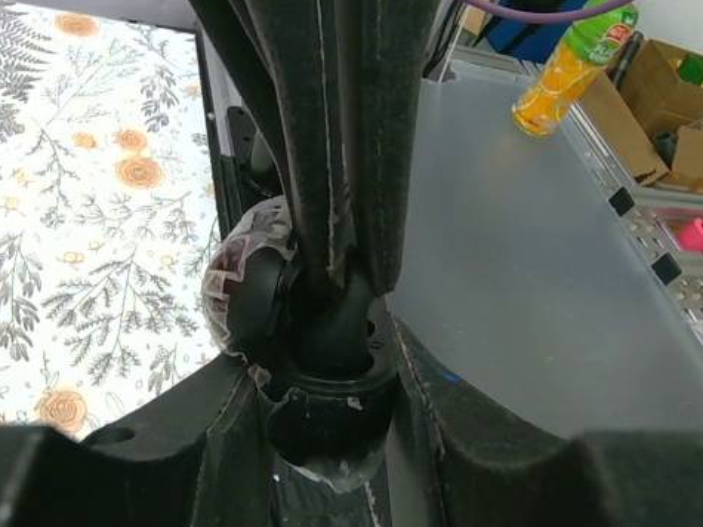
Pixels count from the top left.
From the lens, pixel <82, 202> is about 45.5 centimetres away.
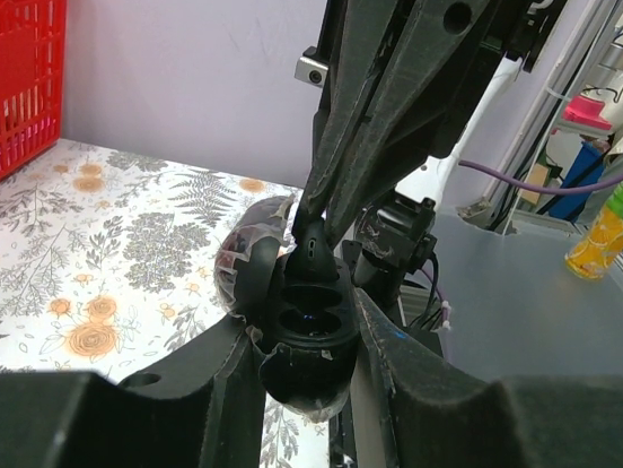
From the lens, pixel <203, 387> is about 6.7 centimetres away.
